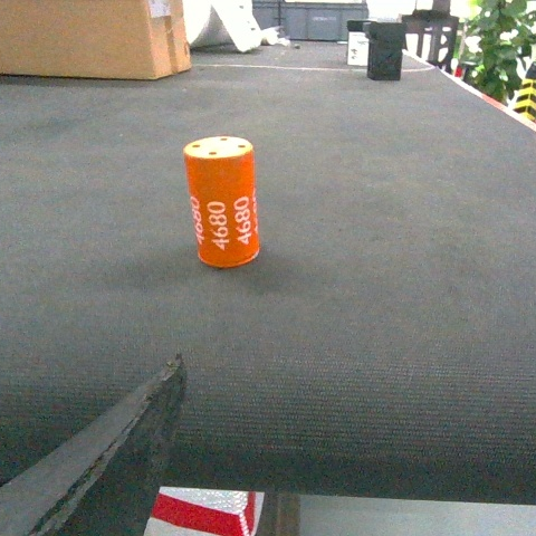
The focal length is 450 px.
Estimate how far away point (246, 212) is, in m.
0.306
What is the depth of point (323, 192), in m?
0.451
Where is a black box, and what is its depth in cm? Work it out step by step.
Location: (385, 51)
Endpoints: (369, 51), (402, 51)
Apparent size = 402 - 369 = 33 px
Real size ~ 8.6 cm
Depth = focal length * real size / apparent size = 450 * 8.6 / 33 = 117.3 cm
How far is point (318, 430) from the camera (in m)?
0.229
